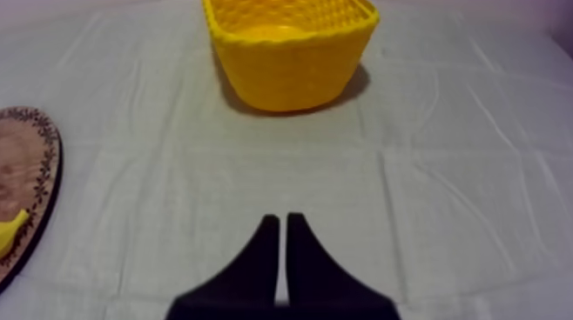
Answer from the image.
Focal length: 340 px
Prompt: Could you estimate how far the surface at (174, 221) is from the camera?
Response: ~28.7 centimeters

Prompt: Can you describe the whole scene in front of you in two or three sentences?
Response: A yellow basket stands near the top of a surface covered with a creased, pale grey-white cloth. At the left edge, part of a round brown plate or tray with a dark leafy pattern on its rim is visible, with a yellow object on it. The dark fingers of my gripper reach in from the bottom.

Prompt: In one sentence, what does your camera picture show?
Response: It shows my dark gripper fingers over a pale cloth-covered surface, with a yellow basket at the top and part of a patterned round plate or tray holding something yellow at the left.

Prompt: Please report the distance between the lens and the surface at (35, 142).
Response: ~33.1 centimeters

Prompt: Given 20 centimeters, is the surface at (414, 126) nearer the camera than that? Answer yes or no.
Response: no

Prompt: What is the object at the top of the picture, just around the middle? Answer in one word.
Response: Basket

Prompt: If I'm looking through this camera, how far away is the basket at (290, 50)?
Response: ~29.2 centimeters

